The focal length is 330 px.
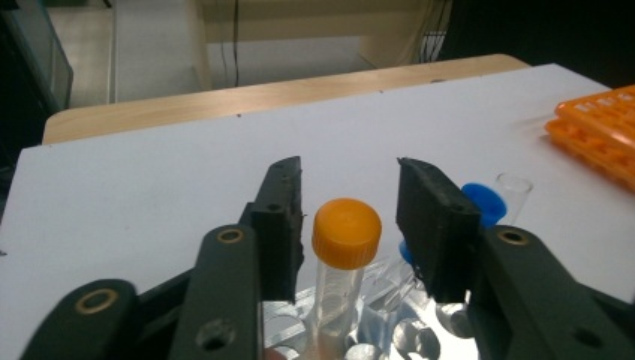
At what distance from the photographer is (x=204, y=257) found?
0.211ft

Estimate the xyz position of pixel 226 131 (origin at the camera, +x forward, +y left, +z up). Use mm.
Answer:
(346, 95, 51)

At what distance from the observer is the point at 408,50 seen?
184.3 centimetres

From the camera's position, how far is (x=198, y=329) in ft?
0.160

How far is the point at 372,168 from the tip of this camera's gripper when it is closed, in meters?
0.216

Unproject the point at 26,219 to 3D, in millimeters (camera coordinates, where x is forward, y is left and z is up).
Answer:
(238, 214, -30)

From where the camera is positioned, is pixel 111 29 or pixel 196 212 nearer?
pixel 196 212

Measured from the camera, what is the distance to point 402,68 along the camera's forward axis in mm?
567

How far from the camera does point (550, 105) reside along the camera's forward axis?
1.532 ft

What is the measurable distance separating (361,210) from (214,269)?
0.051 m

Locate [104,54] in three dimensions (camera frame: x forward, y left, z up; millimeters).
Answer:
(2036, 1340, 786)

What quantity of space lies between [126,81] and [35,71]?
73.7cm

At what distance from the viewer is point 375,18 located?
165.8cm

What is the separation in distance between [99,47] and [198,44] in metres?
1.146

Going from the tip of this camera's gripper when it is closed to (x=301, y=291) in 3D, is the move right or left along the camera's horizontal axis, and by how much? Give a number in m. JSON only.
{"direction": "left", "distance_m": 0.020}

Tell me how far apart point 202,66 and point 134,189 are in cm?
139.9

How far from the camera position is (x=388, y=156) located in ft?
1.115

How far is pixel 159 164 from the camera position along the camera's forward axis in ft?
0.975

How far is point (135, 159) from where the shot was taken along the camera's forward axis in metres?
0.298

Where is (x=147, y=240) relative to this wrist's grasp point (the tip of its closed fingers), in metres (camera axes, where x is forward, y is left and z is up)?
(0.122, 0.133, -0.038)

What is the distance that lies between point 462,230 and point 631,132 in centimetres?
38.6

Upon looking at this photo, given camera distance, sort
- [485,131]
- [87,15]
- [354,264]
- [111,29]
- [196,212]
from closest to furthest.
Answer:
[354,264] < [196,212] < [485,131] < [111,29] < [87,15]

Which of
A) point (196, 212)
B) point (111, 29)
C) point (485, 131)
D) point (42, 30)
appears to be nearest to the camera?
point (196, 212)

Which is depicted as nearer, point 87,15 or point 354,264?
point 354,264

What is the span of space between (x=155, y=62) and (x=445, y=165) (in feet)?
7.055

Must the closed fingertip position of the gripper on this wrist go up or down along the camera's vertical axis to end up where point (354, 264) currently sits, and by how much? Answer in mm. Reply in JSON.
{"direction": "down", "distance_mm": 19}

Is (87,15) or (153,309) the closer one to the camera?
(153,309)
